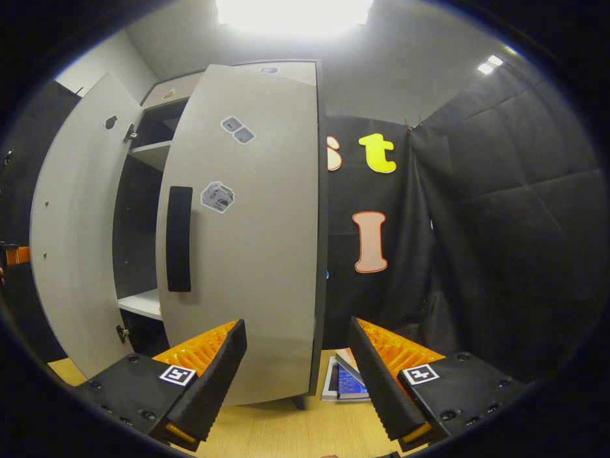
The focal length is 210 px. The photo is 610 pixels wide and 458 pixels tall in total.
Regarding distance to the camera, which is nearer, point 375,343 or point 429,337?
point 375,343

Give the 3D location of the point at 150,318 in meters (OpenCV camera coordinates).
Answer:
(-0.478, 0.312, 0.452)

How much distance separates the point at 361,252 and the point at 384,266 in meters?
0.14

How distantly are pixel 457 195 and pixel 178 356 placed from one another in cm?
95.6

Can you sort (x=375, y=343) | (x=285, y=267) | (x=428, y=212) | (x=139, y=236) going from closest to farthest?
(x=375, y=343), (x=285, y=267), (x=139, y=236), (x=428, y=212)

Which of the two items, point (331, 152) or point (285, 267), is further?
point (331, 152)

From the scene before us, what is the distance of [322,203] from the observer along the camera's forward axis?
14.15 inches

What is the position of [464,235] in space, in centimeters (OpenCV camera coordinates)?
(64.8, 2.4, 66.4)

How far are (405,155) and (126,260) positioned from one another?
4.335ft

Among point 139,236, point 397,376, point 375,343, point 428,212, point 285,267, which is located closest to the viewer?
point 397,376

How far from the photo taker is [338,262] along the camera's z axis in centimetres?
91.1

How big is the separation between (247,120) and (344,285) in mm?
822

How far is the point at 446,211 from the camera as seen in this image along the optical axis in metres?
0.77

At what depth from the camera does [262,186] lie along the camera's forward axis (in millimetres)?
336

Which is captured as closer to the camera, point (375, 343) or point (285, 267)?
point (375, 343)

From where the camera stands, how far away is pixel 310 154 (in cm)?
36.3

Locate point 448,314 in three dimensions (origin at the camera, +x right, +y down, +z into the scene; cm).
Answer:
(66.0, 43.3, 71.0)

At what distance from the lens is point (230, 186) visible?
322 mm

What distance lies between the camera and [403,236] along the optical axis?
0.92 meters

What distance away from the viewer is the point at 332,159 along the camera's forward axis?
0.97 metres

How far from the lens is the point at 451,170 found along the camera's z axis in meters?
0.71

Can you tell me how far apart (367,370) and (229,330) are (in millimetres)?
95

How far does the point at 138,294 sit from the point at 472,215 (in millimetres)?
1166
